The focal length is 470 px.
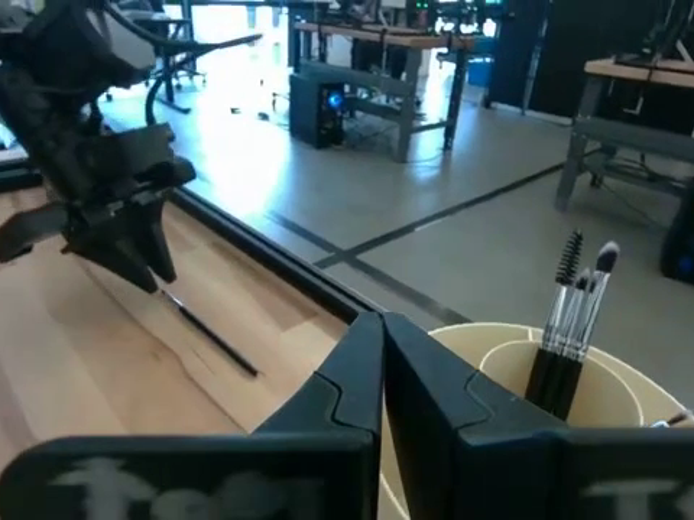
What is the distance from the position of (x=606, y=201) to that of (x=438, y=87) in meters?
1.696

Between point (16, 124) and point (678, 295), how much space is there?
2442 millimetres

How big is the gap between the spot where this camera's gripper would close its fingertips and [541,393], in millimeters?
130

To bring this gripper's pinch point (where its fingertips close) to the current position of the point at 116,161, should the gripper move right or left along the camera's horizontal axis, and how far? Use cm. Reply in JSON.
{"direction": "left", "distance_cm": 19.0}

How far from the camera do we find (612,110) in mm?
2614

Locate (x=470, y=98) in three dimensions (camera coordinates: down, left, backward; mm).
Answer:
(-1832, -1402, -5315)

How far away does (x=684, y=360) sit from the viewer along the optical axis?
1701 millimetres

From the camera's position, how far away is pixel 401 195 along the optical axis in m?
2.886

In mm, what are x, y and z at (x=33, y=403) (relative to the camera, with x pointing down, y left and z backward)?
(96, 208, -310)

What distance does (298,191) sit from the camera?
2871 millimetres

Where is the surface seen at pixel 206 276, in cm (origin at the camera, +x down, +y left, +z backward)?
(1.6, 13.7, -45.5)

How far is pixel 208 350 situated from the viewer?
0.365 metres

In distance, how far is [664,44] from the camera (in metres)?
2.473

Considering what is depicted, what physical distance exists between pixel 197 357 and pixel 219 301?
7.4 centimetres

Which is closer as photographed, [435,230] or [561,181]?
[435,230]

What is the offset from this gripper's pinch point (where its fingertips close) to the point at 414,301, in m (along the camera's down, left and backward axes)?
(0.150, -0.264, -1.820)

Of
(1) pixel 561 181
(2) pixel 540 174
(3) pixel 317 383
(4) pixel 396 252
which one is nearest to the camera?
(3) pixel 317 383

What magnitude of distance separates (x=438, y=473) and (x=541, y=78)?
5.217 meters

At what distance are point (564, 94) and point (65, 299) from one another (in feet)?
16.310

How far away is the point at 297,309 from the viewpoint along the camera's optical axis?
0.416m

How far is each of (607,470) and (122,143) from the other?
1.288 ft

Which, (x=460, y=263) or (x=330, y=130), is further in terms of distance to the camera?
(x=330, y=130)

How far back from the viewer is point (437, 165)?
340.3cm

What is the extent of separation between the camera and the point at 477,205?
9.222 feet

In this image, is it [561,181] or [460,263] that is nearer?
[460,263]

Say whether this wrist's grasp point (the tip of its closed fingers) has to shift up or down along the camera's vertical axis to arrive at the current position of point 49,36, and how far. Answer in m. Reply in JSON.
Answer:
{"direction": "up", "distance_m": 0.177}

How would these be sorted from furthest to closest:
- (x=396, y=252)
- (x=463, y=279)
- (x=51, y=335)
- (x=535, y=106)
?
(x=535, y=106) → (x=396, y=252) → (x=463, y=279) → (x=51, y=335)
